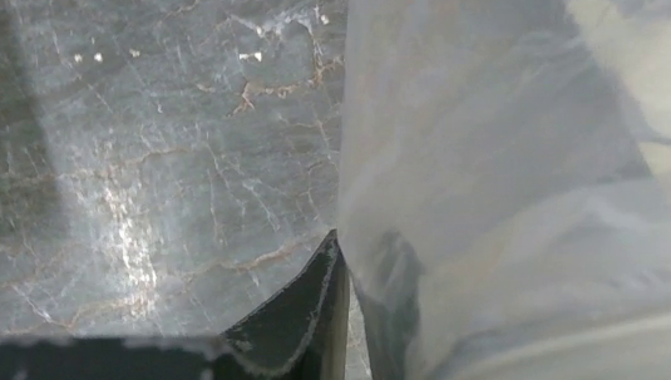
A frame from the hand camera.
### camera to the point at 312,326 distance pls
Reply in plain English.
The depth of the point at 312,326 is 3.3 inches.

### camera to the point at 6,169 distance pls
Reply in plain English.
The depth of the point at 6,169 is 8.4 inches.

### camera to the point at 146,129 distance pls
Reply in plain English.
The depth of the point at 146,129 is 8.7 inches.

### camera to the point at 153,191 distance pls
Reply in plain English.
The depth of the point at 153,191 is 8.8 inches.

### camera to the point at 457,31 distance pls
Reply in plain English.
The depth of the point at 457,31 is 9.9 inches.

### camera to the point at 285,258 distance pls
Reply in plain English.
The depth of the point at 285,258 is 9.3 inches.

